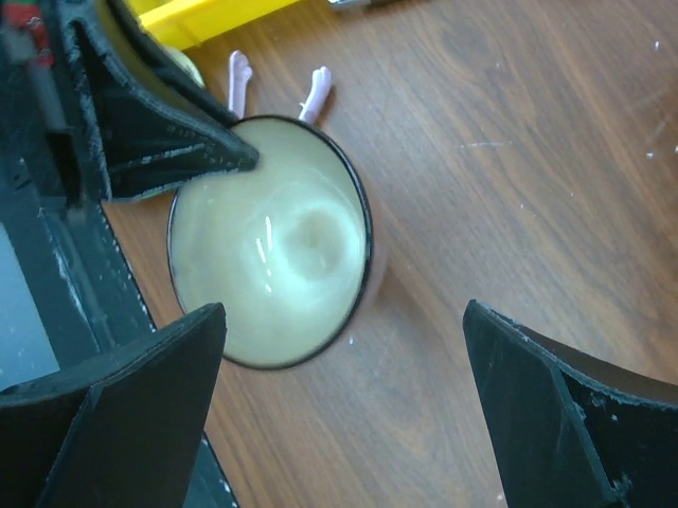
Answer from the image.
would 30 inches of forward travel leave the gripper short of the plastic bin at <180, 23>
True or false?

False

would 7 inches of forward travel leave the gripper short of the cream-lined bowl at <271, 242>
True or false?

False

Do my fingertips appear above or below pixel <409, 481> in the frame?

Above

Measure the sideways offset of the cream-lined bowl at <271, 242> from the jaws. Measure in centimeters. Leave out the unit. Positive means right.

-4.7

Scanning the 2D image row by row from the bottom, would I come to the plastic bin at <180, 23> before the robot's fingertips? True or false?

False

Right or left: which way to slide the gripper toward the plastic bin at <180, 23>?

left

